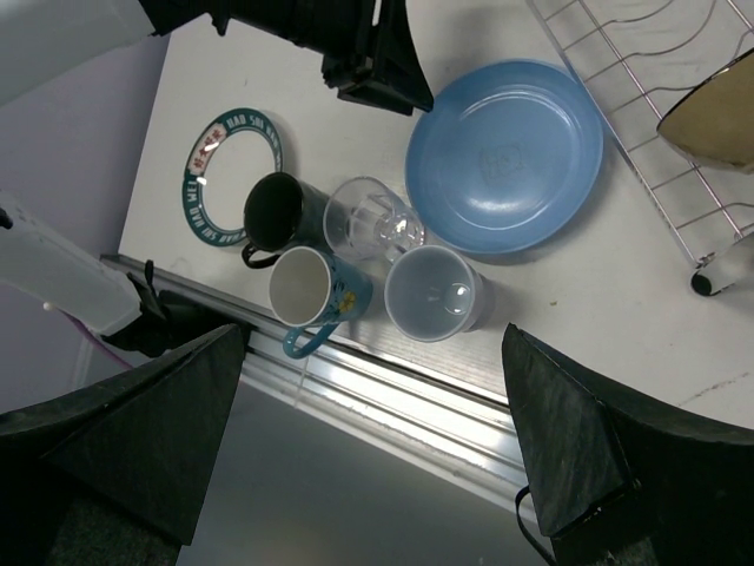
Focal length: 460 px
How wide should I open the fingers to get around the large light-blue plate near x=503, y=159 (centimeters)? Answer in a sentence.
The large light-blue plate near x=503, y=159 measures 19.6 cm across.
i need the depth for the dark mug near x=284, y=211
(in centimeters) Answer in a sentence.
The camera is separated from the dark mug near x=284, y=211 by 55.8 cm.
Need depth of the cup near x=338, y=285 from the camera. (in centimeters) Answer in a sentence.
The distance between the lens and the cup near x=338, y=285 is 45.7 cm.
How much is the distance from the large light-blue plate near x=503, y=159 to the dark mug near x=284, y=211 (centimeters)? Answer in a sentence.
Measured in 3D, the distance from the large light-blue plate near x=503, y=159 to the dark mug near x=284, y=211 is 26.1 cm.
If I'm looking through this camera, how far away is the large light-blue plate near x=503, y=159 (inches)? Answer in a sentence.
The range from the camera to the large light-blue plate near x=503, y=159 is 18.9 in.
